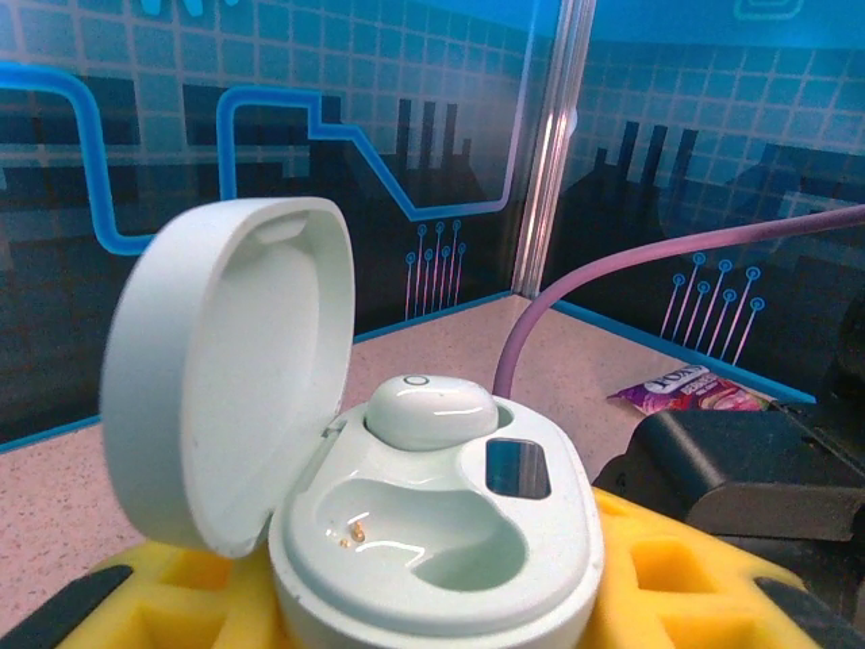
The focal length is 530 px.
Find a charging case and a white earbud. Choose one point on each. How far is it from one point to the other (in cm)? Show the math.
Charging case: pixel (446, 541), depth ≈ 6.3 cm
White earbud: pixel (430, 410), depth ≈ 7.9 cm
Gap in the image plane ≈ 1.3 cm
Depth gap = 7.9 - 6.3 = 1.6 cm
Total distance = √(gap in the image plane² + depth gap²) = √(1.3² + 1.6²) = 2.1 cm
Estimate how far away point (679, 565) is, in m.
0.066
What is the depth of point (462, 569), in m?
0.061
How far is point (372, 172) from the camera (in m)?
0.656
